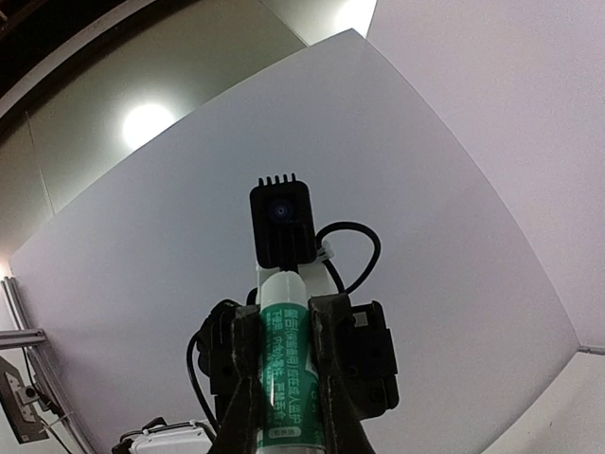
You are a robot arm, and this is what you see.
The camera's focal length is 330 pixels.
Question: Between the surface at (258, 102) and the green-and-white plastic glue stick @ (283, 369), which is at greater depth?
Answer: The surface at (258, 102)

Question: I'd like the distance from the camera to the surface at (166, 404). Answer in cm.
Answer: 53.8 cm

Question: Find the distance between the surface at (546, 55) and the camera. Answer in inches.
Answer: 13.5 in

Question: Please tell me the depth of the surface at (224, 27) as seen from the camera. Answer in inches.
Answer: 45.6 in

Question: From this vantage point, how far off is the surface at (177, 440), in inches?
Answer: 11.1 in

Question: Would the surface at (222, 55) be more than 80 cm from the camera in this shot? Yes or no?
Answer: Yes

